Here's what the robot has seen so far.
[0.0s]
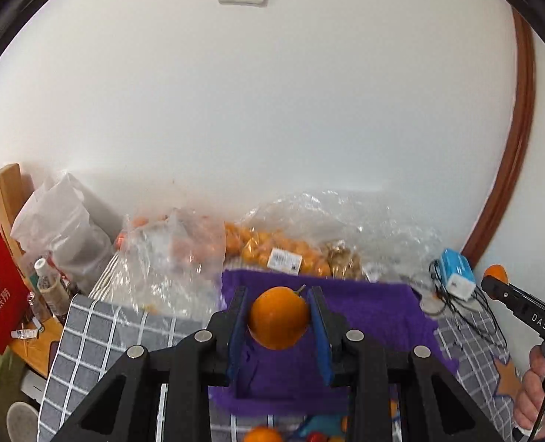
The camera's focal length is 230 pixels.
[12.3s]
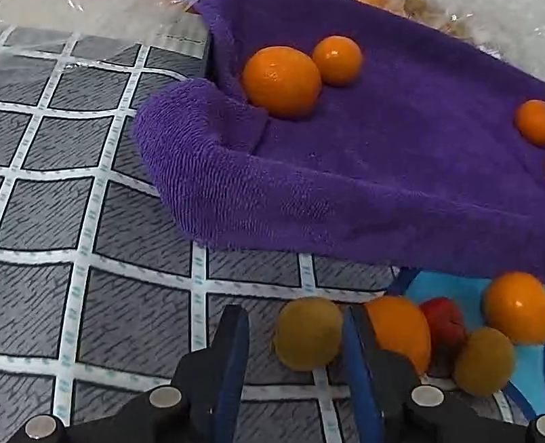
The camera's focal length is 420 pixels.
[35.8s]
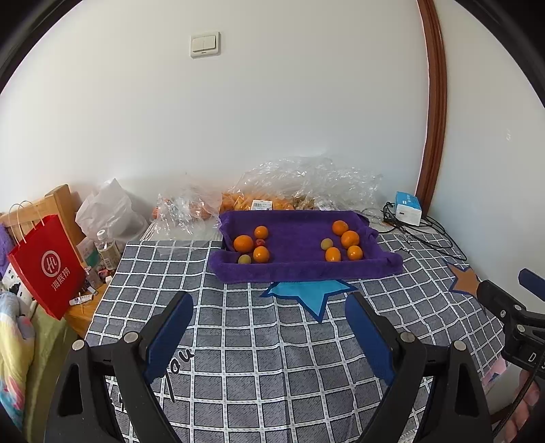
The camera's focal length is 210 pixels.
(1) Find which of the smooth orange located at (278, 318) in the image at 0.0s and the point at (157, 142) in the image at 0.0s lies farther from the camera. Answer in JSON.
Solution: {"result": "point at (157, 142) in the image at 0.0s"}
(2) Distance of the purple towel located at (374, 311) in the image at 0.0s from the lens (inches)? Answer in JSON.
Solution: {"result_in": 13.8}
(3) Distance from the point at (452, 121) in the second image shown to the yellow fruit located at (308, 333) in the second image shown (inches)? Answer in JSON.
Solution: {"result_in": 8.3}
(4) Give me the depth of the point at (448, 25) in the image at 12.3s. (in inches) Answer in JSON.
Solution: {"result_in": 13.1}
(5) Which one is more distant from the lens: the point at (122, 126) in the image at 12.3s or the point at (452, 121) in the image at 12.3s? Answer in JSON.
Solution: {"result": "point at (452, 121) in the image at 12.3s"}
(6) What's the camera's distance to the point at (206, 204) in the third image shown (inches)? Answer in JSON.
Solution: {"result_in": 19.8}
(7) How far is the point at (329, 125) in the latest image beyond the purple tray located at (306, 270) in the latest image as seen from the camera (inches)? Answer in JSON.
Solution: {"result_in": 7.9}
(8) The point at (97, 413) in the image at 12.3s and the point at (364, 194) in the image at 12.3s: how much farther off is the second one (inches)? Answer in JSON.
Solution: {"result_in": 1.5}
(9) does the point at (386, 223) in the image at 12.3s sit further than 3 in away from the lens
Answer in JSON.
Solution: {"result": true}
